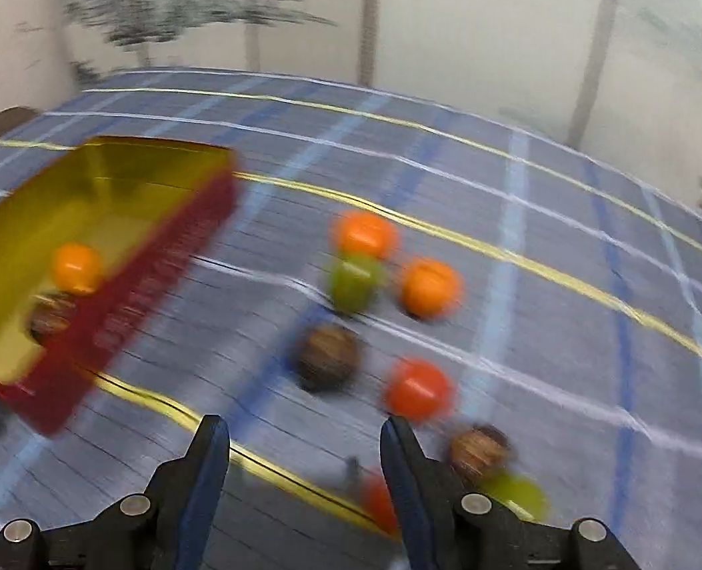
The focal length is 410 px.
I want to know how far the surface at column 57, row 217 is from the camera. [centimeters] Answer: 29.9 centimeters.
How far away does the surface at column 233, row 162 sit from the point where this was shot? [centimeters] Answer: 28.1 centimeters.
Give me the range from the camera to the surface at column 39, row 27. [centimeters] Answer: 112.9 centimeters.
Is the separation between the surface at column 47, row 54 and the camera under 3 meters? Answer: Yes.
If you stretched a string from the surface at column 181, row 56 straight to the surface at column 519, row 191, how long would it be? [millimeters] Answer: 1325 millimeters.
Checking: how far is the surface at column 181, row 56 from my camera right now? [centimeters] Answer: 120.6 centimeters.
